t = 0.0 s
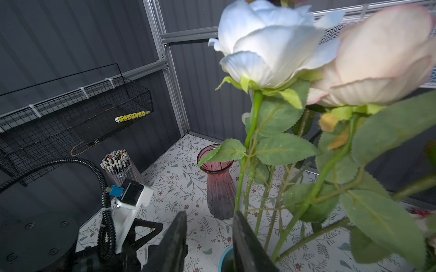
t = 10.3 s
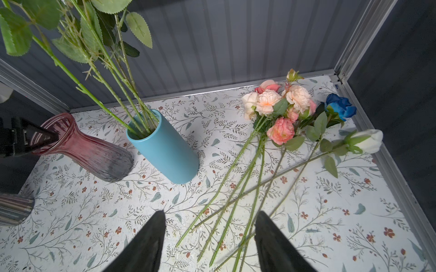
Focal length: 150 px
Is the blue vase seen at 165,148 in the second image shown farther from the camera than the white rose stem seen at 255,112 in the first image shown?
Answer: Yes.
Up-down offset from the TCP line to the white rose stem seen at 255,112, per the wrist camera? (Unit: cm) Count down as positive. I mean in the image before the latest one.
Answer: -3.7
